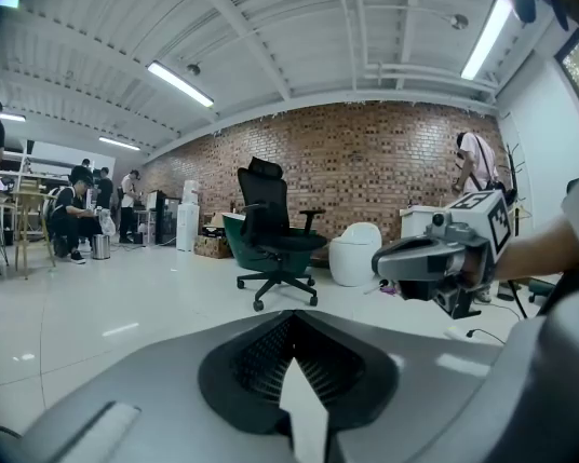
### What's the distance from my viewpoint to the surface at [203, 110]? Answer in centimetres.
around 261.5 cm

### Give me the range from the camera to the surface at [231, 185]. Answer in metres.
around 2.712 m

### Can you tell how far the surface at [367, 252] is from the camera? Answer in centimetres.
around 139.1 cm

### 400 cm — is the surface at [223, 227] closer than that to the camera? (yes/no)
yes

